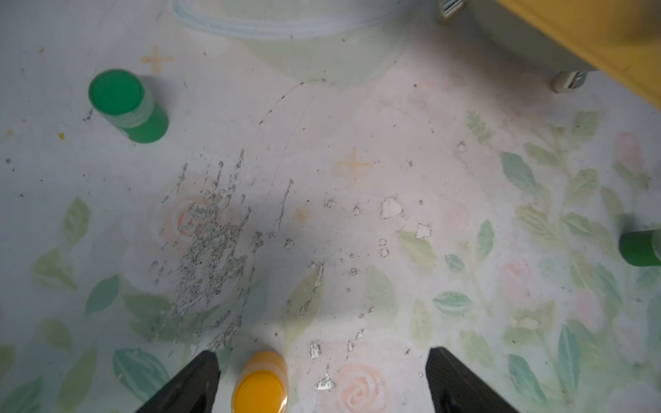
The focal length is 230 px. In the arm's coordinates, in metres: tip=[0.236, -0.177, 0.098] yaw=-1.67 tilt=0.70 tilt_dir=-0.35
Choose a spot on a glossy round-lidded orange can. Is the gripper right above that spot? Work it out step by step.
Glossy round-lidded orange can: pixel (260, 382)
Where the gripper would land: (300, 315)
Gap right in the picture ~ -0.025 m
Gap up in the picture ~ -0.028 m
Picture right, in the arm's axes = (cos(yaw), sin(yaw)) = (cos(-1.67), sin(-1.67)) = (-0.099, -0.995)
Picture up, in the arm's axes = (-sin(yaw), cos(yaw)) = (0.995, -0.099)
Move = gap right * picture right + gap up * picture up = -0.025 * (-0.099, -0.995) + (-0.028) * (0.995, -0.099) = (-0.025, 0.028) m
New position = tip + move = (0.236, -0.177) + (-0.025, 0.028) = (0.211, -0.149) m
Length of the move = sqrt((-0.025)**2 + 0.028**2) = 0.038 m
Lined up (within 0.02 m)? 0.038 >= 0.02, so no
